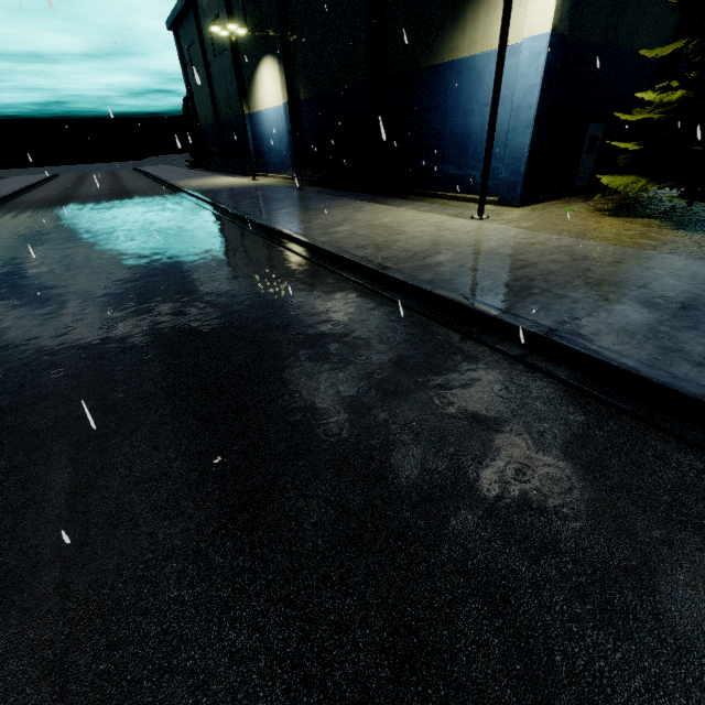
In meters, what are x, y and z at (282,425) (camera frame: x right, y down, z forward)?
(-0.78, 0.82, 3.93)

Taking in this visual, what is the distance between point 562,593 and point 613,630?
0.30 m

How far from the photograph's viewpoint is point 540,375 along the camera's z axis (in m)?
4.51

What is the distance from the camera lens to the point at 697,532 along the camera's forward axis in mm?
2686

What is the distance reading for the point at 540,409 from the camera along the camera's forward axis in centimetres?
396

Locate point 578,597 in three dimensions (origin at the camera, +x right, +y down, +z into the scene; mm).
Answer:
(1510, 1635, 2352)

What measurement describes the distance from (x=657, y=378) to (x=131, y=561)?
5.33 m

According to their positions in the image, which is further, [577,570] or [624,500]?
[624,500]

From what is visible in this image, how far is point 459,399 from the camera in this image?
4172 millimetres

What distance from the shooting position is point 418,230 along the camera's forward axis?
1056 cm

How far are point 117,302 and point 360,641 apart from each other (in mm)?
7762

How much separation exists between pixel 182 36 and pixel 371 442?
5854 centimetres

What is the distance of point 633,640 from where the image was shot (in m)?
2.14

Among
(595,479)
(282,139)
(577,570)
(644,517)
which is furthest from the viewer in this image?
(282,139)

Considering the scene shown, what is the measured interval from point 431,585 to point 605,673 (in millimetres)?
1023

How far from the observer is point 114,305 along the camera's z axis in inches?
286

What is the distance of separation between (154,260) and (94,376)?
6.24 meters

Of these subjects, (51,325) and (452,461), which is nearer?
(452,461)

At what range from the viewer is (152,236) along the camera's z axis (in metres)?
13.0

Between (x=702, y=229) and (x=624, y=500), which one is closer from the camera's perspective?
(x=624, y=500)

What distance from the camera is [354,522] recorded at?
114 inches

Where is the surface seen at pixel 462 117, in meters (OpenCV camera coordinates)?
(4.71, -10.11, 15.16)

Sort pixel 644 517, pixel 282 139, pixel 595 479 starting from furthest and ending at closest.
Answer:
pixel 282 139, pixel 595 479, pixel 644 517
